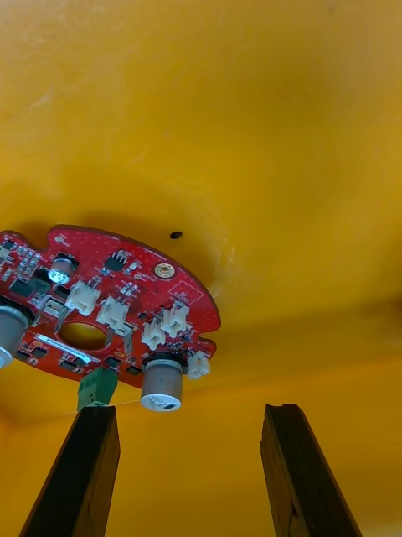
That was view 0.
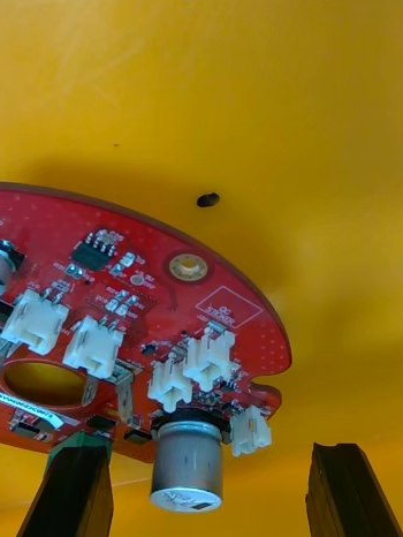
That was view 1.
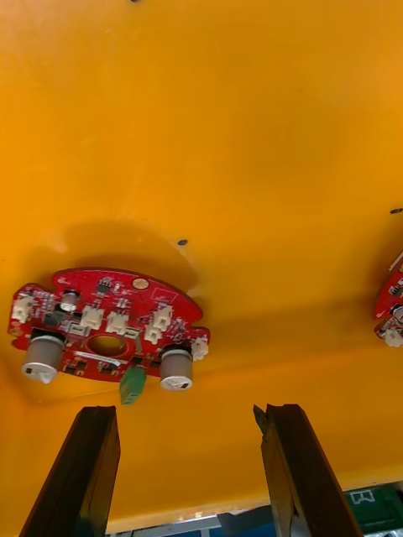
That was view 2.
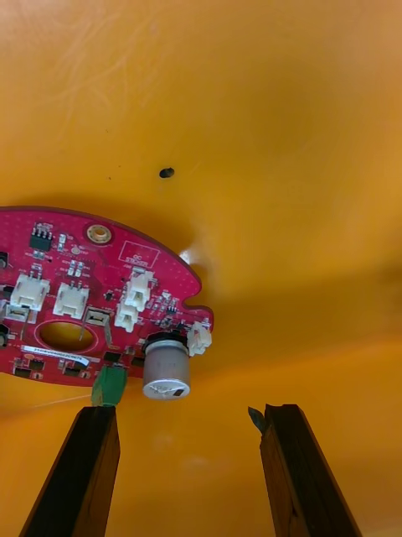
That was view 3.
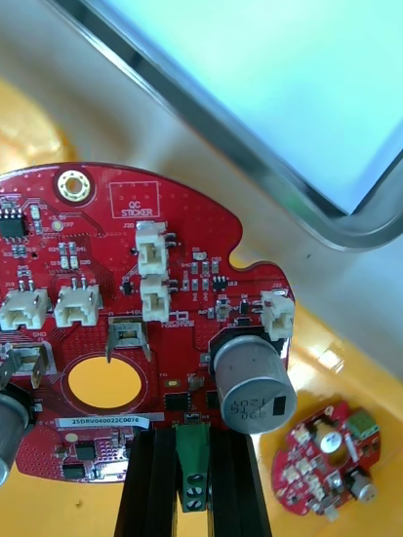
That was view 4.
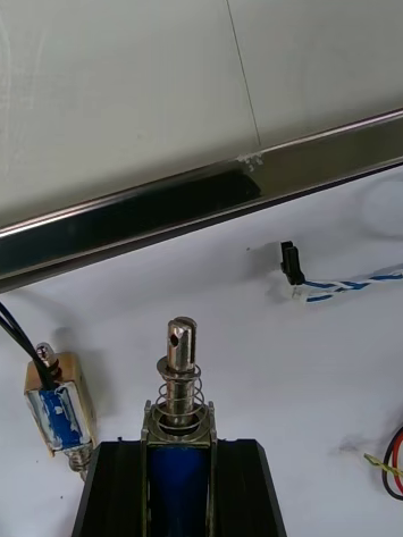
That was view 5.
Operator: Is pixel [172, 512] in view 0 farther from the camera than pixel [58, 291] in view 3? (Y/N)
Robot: Y
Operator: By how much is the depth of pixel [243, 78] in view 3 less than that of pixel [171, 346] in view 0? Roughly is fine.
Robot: 0.05 m
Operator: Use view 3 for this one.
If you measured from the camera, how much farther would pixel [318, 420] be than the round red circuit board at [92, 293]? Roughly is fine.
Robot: approx. 0.03 m
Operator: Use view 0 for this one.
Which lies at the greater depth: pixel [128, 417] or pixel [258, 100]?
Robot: pixel [128, 417]
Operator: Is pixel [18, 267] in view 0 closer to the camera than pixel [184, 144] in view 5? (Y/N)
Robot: Y
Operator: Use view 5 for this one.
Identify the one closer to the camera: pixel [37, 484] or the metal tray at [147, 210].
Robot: the metal tray at [147, 210]
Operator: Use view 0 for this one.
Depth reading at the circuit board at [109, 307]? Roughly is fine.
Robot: approx. 0.11 m
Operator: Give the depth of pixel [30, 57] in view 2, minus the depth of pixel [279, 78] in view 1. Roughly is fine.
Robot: 0.03 m
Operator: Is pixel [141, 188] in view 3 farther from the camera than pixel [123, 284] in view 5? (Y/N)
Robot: N
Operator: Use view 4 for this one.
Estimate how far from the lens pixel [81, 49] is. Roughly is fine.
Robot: approx. 0.19 m
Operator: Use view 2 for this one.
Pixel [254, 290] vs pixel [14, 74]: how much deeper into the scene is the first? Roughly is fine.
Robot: approx. 0.06 m
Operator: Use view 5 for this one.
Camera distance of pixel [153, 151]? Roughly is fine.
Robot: approx. 0.12 m
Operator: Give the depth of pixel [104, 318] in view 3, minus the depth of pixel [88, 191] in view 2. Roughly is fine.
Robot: -0.02 m
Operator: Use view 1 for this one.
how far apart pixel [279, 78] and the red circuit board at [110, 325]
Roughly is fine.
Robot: approx. 0.05 m
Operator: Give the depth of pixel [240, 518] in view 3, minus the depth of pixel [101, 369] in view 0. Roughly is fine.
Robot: -0.03 m
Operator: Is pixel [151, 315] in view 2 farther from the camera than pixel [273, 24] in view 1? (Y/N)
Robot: Y
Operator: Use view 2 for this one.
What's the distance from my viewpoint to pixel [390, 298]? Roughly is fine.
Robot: approx. 0.16 m
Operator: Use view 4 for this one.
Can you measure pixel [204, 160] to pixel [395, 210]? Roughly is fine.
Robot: approx. 0.11 m
